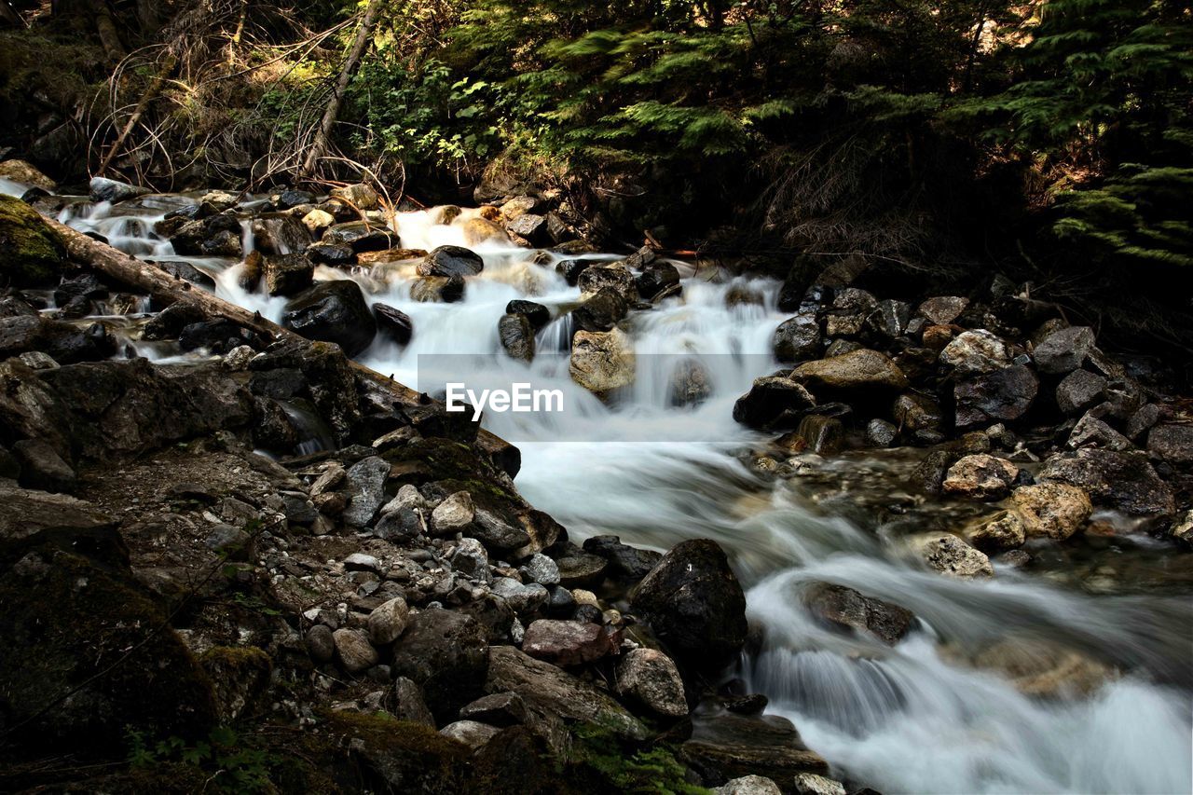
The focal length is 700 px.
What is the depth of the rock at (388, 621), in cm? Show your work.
Edge pixels: (388, 599), (388, 644)
Physical size ≈ 17.6 cm
Size in pixels = 644 − 599 = 45 px
Distance from the camera = focal length × physical size ÷ size in pixels = 700 × 17.6 ÷ 45 = 273.8 cm
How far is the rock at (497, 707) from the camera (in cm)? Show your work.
Edge pixels: (458, 716), (526, 708)
Physical size ≈ 23.7 cm
Size in pixels = √((526 − 458)² + (716 − 708)²) = 68 px
Distance from the camera = focal length × physical size ÷ size in pixels = 700 × 23.7 ÷ 68 = 244.0 cm
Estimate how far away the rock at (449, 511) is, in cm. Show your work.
Edge pixels: (431, 514), (474, 514)
Physical size ≈ 24.1 cm
Size in pixels = 474 − 431 = 43 px
Distance from the camera = focal length × physical size ÷ size in pixels = 700 × 24.1 ÷ 43 = 392.3 cm
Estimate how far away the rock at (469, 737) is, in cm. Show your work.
Edge pixels: (439, 732), (499, 730)
Physical size ≈ 20.0 cm
Size in pixels = √((499 − 439)² + (732 − 730)²) = 60 px
Distance from the camera = focal length × physical size ÷ size in pixels = 700 × 20.0 ÷ 60 = 233.3 cm
